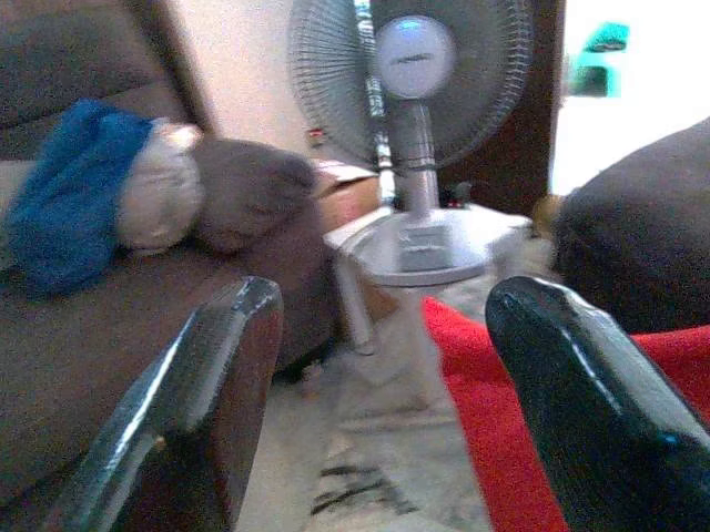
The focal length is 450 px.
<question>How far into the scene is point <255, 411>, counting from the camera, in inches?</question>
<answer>approx. 3.2 in</answer>
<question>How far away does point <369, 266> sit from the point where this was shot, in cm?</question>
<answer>approx. 87.0 cm</answer>
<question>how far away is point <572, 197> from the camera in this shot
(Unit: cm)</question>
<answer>approx. 59.9 cm</answer>
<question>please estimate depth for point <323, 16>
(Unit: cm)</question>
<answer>approx. 65.8 cm</answer>
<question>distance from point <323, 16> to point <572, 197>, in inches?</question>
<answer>approx. 17.5 in</answer>
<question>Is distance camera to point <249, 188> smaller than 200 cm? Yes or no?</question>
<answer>yes</answer>
